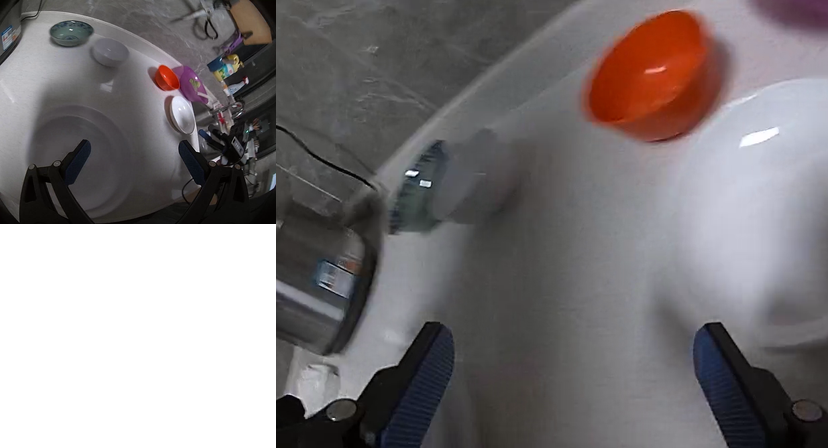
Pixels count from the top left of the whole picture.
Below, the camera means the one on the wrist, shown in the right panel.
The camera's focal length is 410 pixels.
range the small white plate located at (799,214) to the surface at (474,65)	16 in
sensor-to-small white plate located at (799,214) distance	7 in
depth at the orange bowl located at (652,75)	12 in
